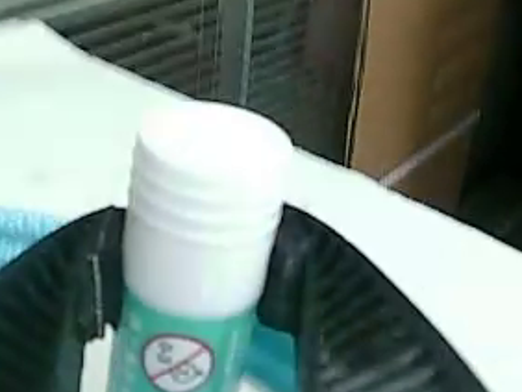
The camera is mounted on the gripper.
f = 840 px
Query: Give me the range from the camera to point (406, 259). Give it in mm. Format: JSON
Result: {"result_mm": 489}
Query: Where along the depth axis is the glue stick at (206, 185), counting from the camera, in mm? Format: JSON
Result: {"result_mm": 116}
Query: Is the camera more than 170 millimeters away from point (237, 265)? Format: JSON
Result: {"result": false}
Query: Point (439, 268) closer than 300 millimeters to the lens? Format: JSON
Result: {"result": false}
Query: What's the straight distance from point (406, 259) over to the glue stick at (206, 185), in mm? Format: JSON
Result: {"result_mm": 384}
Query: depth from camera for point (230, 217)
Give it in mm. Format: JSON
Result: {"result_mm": 119}
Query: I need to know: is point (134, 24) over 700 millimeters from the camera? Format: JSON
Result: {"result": true}
